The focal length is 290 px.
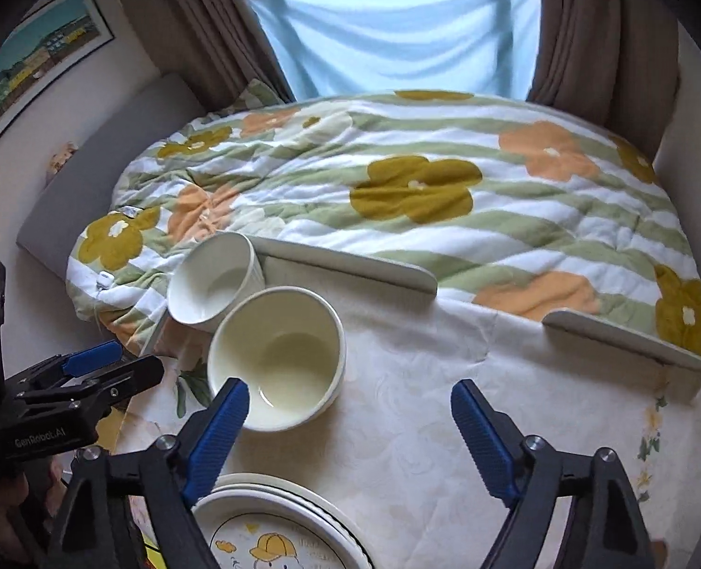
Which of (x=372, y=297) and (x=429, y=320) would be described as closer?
(x=429, y=320)

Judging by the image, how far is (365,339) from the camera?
248 millimetres

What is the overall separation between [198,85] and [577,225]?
166.1 cm

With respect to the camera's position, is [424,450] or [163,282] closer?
[424,450]

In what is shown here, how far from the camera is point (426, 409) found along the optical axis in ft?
0.68

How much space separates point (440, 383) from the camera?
0.705 feet

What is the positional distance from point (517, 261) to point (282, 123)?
2.845 ft

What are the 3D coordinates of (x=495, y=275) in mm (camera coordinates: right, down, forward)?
(243, -18, 442)

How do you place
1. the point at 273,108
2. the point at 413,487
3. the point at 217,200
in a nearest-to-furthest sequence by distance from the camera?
the point at 413,487 → the point at 217,200 → the point at 273,108

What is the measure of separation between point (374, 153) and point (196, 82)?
3.815 feet

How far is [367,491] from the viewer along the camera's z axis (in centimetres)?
18.0

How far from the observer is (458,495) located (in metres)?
0.16

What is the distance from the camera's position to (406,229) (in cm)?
53.6

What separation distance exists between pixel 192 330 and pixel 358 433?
225mm

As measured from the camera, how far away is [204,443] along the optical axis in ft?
0.22

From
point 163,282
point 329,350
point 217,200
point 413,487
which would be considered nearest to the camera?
point 413,487

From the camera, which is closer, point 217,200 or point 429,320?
point 429,320

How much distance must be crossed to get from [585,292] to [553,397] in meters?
0.34

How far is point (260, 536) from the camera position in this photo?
154 mm

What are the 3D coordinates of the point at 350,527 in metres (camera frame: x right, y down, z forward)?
(0.000, 0.161, 0.142)

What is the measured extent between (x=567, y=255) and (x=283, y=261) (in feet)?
1.68

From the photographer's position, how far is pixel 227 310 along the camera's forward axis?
236mm

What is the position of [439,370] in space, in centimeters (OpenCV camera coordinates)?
(7.3, 7.0, 22.1)
